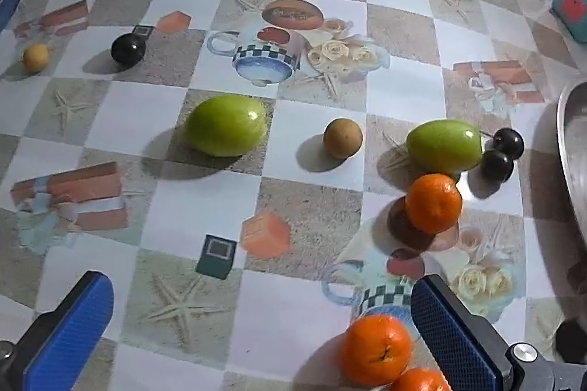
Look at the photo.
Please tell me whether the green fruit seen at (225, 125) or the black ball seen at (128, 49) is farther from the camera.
the black ball
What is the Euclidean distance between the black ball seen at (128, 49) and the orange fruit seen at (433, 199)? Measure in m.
approximately 0.240 m
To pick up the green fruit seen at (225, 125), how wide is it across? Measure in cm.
approximately 5.1 cm
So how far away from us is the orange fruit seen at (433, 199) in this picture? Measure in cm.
approximately 19.1 cm
